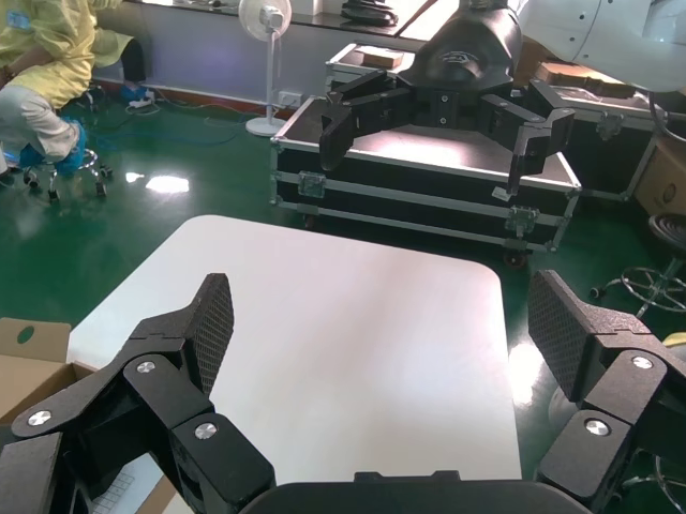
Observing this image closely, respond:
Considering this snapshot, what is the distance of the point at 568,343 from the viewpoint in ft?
0.415

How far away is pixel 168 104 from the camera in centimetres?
310.6

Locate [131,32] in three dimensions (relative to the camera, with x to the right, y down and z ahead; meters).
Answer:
(-1.296, -1.377, 2.873)

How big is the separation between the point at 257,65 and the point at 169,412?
308.2 cm

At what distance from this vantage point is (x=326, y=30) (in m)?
2.674

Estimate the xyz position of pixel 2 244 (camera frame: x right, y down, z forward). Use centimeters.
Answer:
(-127.1, -4.6, 174.6)

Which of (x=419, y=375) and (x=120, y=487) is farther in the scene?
(x=419, y=375)

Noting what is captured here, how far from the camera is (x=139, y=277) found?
70.6 cm

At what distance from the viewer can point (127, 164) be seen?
2.356 m

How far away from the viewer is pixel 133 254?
5.751ft

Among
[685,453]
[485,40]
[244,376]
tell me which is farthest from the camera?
[244,376]

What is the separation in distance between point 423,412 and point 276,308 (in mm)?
255

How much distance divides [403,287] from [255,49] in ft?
8.376

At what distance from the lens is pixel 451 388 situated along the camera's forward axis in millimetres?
568

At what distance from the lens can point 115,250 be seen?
1.762 metres

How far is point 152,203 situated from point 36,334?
162.8 cm

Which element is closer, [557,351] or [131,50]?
[557,351]

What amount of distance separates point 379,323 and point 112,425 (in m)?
0.570

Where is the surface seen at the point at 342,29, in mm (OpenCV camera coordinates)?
(-2, -1288, 2642)

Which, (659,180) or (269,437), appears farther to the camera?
(659,180)

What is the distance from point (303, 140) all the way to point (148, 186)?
2.806ft

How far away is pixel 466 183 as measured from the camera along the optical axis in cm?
173.7

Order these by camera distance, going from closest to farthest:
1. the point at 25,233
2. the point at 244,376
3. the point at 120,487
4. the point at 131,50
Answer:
the point at 120,487 < the point at 244,376 < the point at 25,233 < the point at 131,50
